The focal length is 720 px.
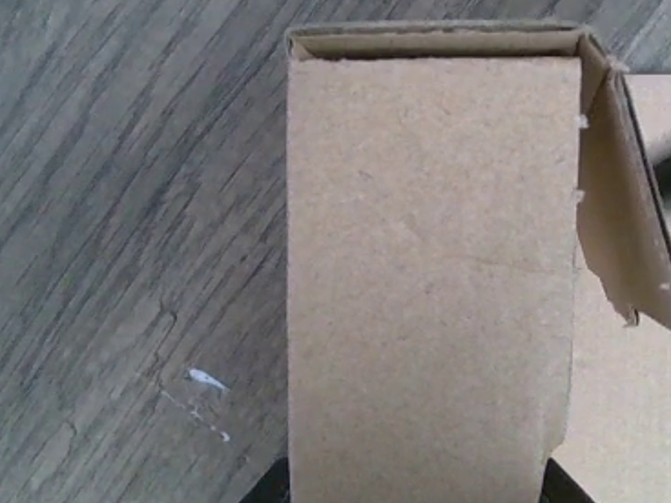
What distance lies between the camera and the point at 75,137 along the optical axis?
0.212 metres

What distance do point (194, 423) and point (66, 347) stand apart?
43 millimetres

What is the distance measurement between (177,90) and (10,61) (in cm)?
4.9

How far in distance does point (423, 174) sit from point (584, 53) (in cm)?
2.1

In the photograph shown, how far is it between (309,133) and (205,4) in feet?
0.488

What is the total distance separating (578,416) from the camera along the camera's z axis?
0.655ft

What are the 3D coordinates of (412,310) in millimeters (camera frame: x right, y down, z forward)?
(8, 6, 73)

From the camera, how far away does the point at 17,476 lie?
0.221 metres

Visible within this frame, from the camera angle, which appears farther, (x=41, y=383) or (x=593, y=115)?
(x=41, y=383)

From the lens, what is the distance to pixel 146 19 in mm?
207

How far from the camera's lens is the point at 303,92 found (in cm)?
7.2

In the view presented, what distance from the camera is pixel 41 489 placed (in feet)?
0.724

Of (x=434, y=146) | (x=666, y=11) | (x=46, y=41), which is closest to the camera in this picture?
(x=434, y=146)

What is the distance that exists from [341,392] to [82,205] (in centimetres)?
16.0

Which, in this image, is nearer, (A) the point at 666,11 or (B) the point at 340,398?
(B) the point at 340,398

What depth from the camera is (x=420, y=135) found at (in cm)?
7.1

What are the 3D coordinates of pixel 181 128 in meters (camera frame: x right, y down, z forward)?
(-0.043, -0.035, 0.208)

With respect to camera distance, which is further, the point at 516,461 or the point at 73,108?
the point at 73,108

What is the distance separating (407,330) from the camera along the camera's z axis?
0.073m

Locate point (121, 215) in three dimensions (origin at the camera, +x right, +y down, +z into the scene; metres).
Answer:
(-0.061, -0.010, 0.212)

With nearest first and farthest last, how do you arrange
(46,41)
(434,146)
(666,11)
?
1. (434,146)
2. (666,11)
3. (46,41)

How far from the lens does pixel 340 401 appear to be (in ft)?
0.242

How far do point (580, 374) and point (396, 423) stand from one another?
142 millimetres
